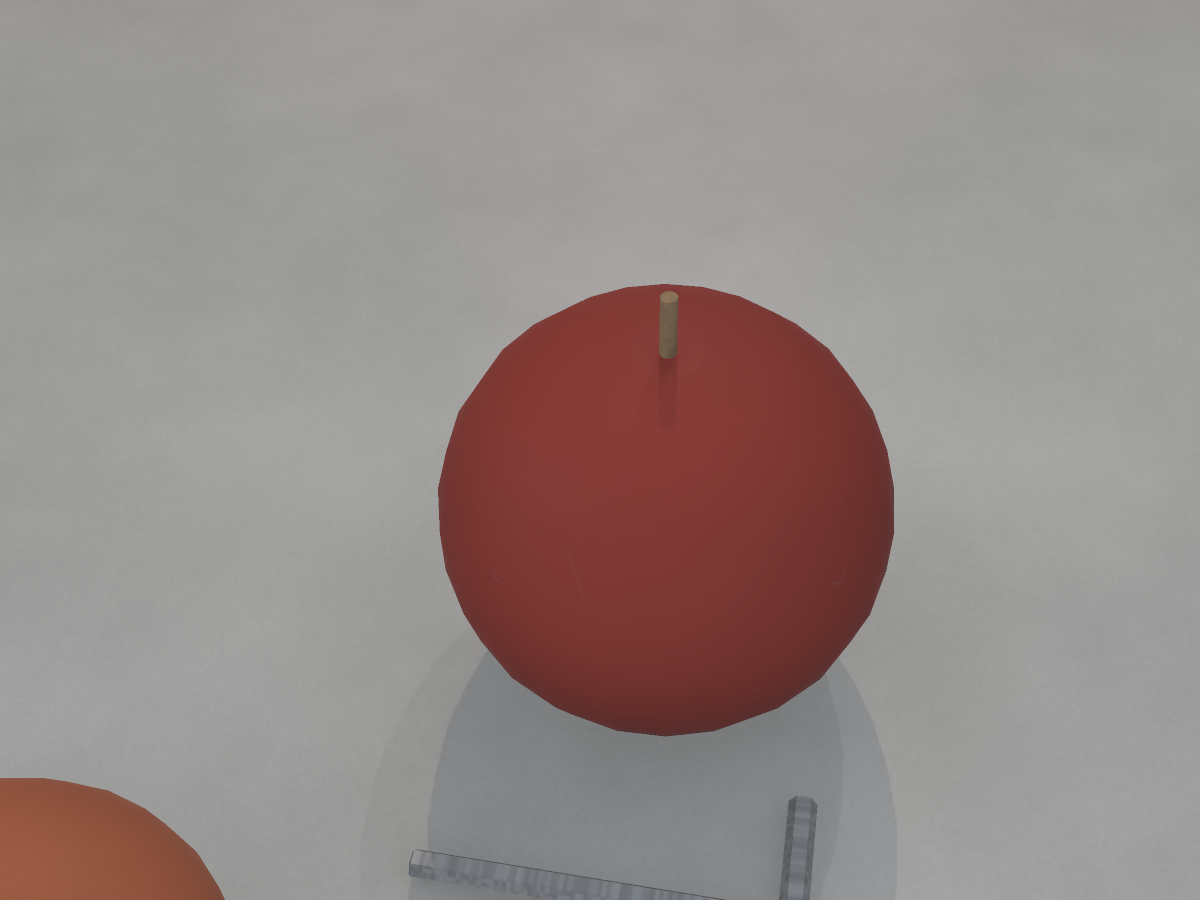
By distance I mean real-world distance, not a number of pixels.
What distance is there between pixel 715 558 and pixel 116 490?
138mm

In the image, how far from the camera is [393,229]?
0.32m

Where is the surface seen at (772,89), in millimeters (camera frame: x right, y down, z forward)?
(46, -95, 363)

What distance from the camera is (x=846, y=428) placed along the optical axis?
0.645ft

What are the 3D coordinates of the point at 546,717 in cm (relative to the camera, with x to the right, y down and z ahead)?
(-0.9, 4.5, 23.0)

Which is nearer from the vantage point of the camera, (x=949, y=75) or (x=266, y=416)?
(x=266, y=416)

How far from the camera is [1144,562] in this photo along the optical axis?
0.821ft

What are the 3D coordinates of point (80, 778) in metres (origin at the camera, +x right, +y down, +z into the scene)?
(-0.084, 0.053, 0.223)

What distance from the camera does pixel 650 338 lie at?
19.6 centimetres

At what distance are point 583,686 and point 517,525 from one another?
2.6 cm

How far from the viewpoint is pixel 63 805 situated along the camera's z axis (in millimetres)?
164

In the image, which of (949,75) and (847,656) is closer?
(847,656)

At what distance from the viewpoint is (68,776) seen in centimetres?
22.4

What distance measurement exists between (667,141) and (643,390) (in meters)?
0.17

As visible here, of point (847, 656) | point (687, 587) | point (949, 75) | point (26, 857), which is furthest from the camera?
point (949, 75)

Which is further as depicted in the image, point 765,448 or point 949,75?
point 949,75

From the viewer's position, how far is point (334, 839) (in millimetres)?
215

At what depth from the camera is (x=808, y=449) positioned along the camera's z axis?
0.19 m

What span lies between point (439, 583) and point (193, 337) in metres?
0.09

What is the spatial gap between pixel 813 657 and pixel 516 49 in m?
0.24

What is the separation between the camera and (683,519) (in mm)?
183

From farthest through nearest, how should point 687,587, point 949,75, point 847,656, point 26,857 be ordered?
point 949,75, point 847,656, point 687,587, point 26,857

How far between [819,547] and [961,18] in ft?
0.82
